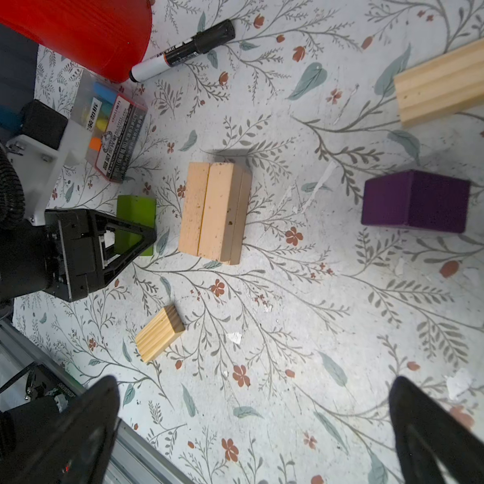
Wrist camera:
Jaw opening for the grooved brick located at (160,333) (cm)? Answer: 3.3 cm
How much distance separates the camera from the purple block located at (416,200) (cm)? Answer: 14.8 cm
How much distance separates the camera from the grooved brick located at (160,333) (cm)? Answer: 27.4 cm
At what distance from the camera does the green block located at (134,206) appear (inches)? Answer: 11.4 in
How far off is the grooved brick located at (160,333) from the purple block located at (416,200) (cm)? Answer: 24.8 cm
